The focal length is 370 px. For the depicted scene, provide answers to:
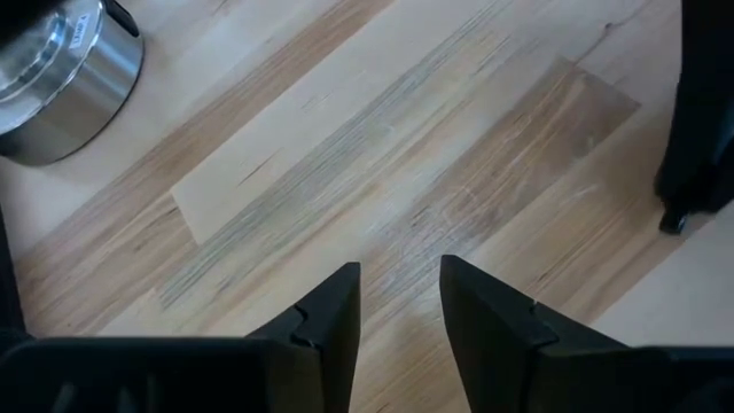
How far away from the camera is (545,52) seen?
0.164 metres

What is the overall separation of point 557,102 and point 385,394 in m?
0.135

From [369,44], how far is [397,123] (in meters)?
0.054

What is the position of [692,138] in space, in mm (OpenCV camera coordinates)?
(93, -20, 105)

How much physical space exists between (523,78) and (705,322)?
111 millimetres

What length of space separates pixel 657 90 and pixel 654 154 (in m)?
0.028

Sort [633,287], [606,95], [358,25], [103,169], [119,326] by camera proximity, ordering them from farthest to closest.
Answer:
[103,169] > [358,25] > [119,326] > [606,95] > [633,287]

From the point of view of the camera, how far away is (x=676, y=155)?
111 millimetres

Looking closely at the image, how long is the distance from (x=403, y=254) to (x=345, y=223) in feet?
0.098

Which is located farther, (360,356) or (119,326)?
(119,326)

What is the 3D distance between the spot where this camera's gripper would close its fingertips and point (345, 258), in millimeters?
53

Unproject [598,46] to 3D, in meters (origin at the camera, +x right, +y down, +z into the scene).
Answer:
(0.098, -0.070, 0.158)

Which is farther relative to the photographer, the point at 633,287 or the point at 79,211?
the point at 79,211

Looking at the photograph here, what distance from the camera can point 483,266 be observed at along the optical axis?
141mm

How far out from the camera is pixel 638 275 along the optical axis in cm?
12.5

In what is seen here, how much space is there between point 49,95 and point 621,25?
29.9 centimetres

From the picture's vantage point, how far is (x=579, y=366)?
48mm

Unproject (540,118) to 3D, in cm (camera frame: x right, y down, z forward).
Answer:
(7.2, -3.8, 15.4)

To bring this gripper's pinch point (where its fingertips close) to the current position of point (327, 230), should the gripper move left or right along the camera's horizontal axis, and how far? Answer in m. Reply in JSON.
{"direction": "left", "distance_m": 0.029}

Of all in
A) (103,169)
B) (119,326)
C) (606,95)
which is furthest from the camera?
(103,169)

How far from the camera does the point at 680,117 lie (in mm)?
105

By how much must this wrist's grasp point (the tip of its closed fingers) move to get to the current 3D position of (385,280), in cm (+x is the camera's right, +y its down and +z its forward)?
(-0.3, 1.0, 4.1)

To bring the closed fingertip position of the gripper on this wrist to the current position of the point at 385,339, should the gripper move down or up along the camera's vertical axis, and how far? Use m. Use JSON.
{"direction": "down", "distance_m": 0.030}

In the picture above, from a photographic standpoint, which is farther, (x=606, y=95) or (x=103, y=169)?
(x=103, y=169)

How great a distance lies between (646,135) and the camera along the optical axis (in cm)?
13.9

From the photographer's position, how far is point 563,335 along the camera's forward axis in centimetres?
6.1

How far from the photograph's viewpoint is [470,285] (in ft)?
0.274
